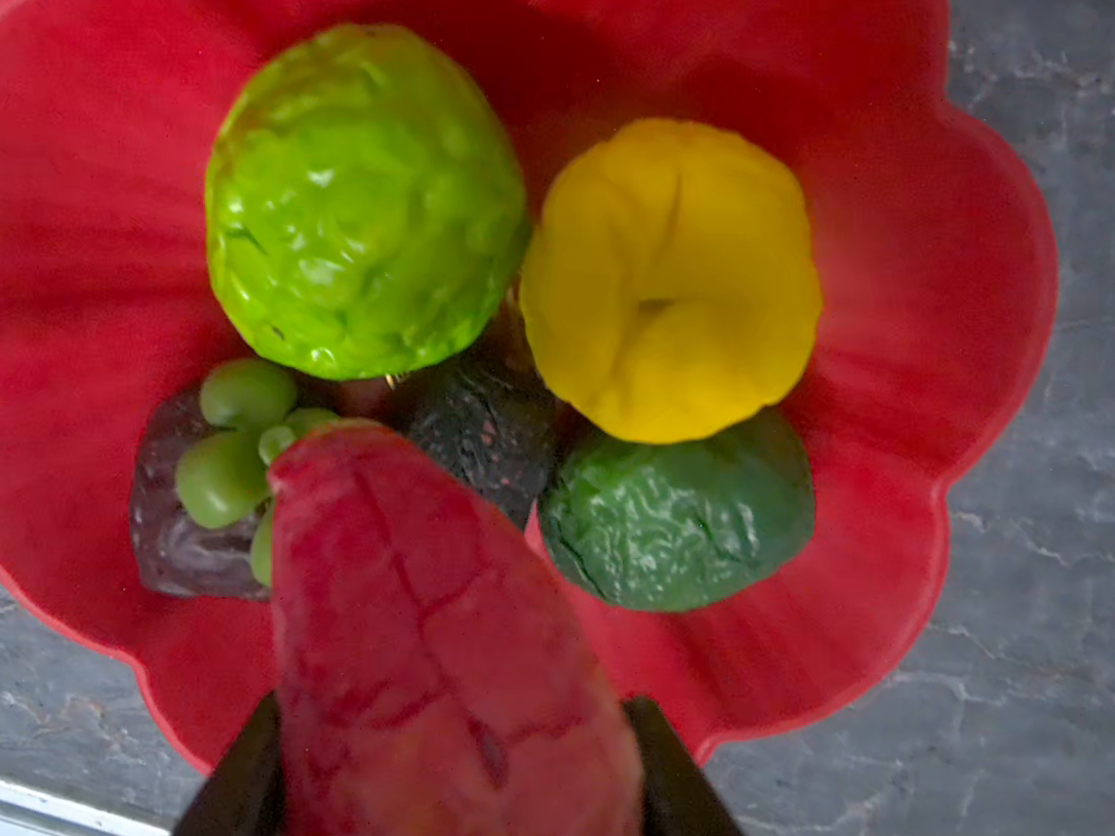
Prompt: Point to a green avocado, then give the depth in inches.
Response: 679,514, 6.5 in

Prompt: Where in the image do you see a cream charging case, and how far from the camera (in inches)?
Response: I don't see a cream charging case.

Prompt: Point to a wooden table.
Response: No wooden table in view, so I can't say.

